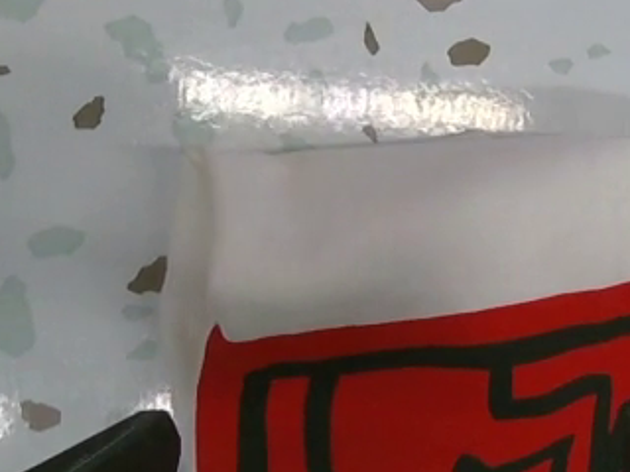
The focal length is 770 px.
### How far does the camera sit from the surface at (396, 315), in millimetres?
185

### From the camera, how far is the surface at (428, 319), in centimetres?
18.8

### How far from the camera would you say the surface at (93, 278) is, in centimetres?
22.3

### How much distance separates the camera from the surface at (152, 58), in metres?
0.219

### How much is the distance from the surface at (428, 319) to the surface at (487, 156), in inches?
2.0

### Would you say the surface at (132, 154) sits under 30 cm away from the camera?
yes

